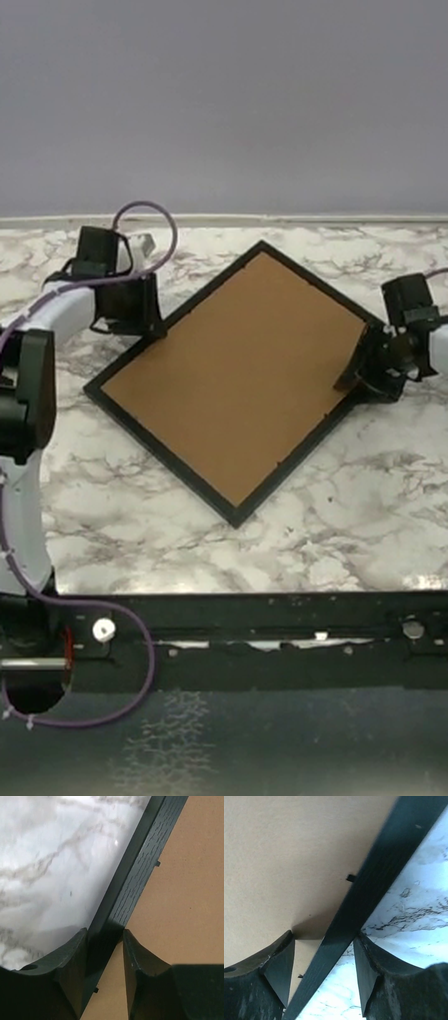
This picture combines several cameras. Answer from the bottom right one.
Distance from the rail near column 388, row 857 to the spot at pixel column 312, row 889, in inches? 2.4 in
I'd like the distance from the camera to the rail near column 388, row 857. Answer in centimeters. 10.9 cm
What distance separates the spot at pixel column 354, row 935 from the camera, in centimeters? 15.0 cm
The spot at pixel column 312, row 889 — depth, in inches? 5.5 in
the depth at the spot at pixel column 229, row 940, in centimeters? 21.1 cm
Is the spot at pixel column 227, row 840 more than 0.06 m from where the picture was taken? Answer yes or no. Yes
